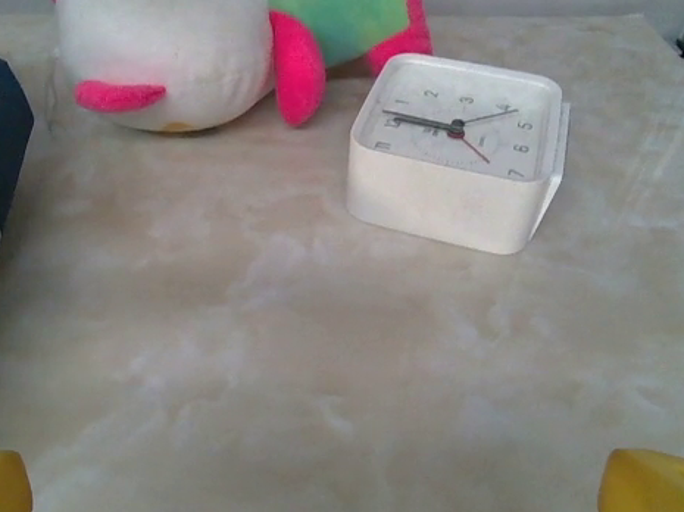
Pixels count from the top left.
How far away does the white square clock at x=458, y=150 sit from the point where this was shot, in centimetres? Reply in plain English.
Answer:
The camera's distance to the white square clock at x=458, y=150 comes out to 25.5 cm.
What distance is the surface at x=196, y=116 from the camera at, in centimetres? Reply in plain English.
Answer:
The surface at x=196, y=116 has a depth from the camera of 27.3 cm.
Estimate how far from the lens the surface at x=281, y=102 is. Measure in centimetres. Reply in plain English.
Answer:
The camera's distance to the surface at x=281, y=102 comes out to 29.1 cm.
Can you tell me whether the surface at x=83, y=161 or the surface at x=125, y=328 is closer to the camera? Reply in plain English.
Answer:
Of the surface at x=83, y=161 and the surface at x=125, y=328, the shallower in depth is the surface at x=125, y=328.
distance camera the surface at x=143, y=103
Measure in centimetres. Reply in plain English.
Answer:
The surface at x=143, y=103 lies at roughly 25.0 cm from the camera.
